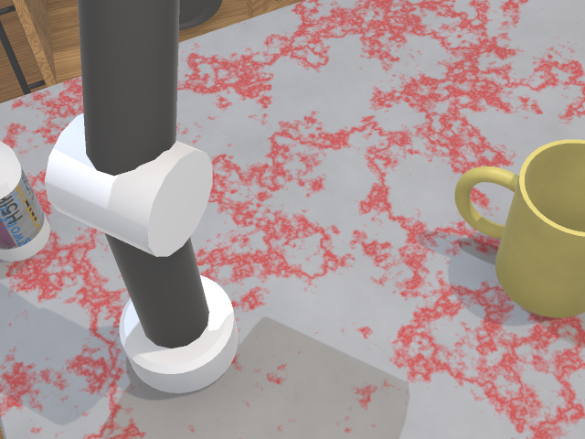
Looking at this photo, is the spot at pixel (524, 171) or the spot at pixel (192, 54) farther from where the picture was taken? Return JSON.
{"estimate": "spot at pixel (192, 54)"}
How long would a straight line from the spot at pixel (168, 387) to the spot at pixel (482, 232) be (metres)? Return JSON.
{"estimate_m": 0.228}
Estimate how far from the lens the spot at pixel (482, 232) is. (Unit: metres) Return JSON.
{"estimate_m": 0.542}
Looking at this photo, what's the depth of the mug located at (531, 240) (metres)? Return JSON.
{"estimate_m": 0.479}
Of the spot at pixel (168, 387) and the spot at pixel (213, 223), is the latter farther from the camera? Return JSON.
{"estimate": true}
Give the depth of the spot at pixel (385, 404) relative to the camera. (Unit: metres) Return JSON.
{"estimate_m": 0.495}
What's the distance to the spot at pixel (487, 271) from the camera position (metres)? Return JSON.
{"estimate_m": 0.547}
